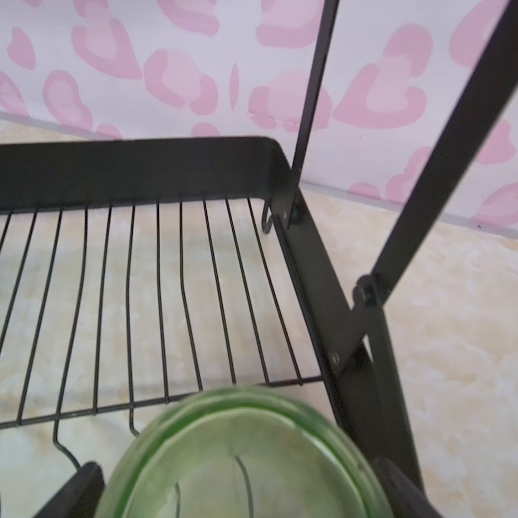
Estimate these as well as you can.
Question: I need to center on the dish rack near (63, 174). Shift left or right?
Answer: Left.

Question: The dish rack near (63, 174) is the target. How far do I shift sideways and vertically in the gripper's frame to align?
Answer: Shift 0.119 m left and 0.046 m up.

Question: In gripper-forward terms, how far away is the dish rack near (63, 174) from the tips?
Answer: About 0.181 m, forward only.

